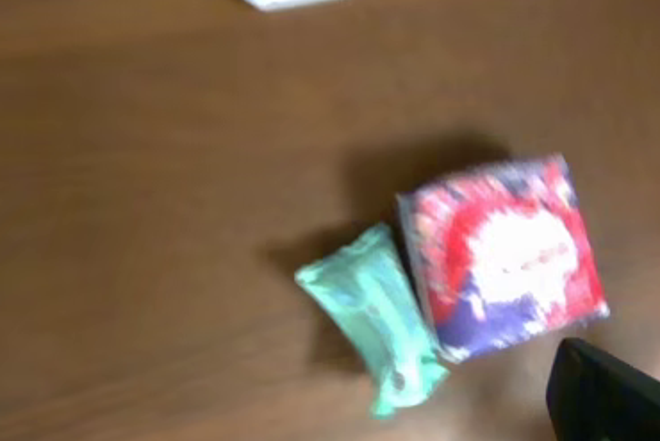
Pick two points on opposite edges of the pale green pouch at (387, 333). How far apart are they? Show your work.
Physical size ~ 11.9 cm
Edge pixels: (340, 250), (424, 399)
Size in the image = sqrt((424 - 340)**2 + (399 - 250)**2) = 171 px
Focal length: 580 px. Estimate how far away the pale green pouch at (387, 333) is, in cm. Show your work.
Depth = focal length * physical size / size in the image = 580 * 11.9 / 171 = 40.4 cm
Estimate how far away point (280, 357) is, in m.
0.425
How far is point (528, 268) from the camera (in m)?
0.405
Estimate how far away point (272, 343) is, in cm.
42.5
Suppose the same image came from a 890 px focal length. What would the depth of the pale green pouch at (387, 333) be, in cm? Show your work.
Depth = focal length * physical size / size in the image = 890 * 11.9 / 171 = 61.9 cm
